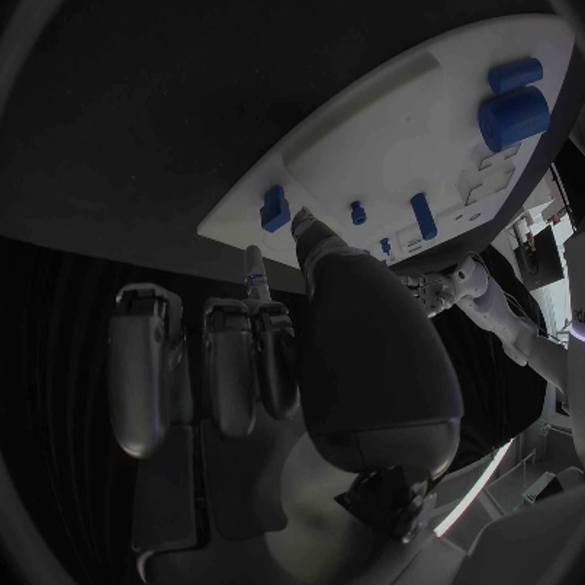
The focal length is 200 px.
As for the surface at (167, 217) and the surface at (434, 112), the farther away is the surface at (167, 217).
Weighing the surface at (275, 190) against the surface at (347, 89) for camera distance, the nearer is the surface at (347, 89).
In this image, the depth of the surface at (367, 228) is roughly 20.8 centimeters.
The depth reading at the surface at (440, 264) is 56.1 centimeters.
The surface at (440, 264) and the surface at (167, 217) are 75.4 centimeters apart.
